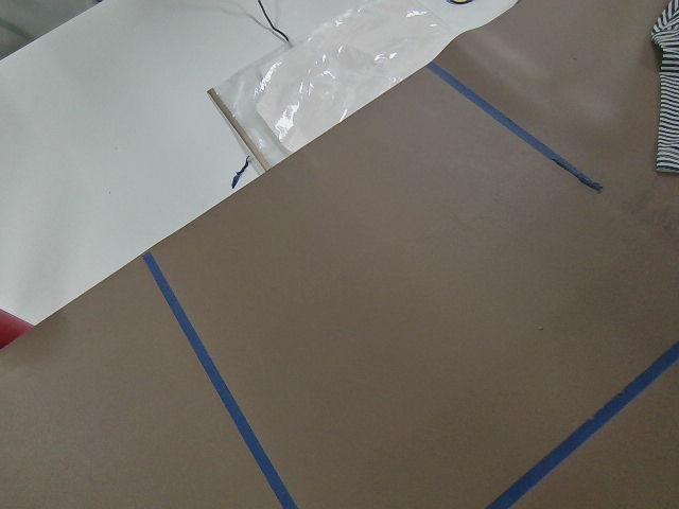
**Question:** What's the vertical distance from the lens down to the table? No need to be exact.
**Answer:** about 17 inches

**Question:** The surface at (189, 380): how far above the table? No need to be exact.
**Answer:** about 0 inches

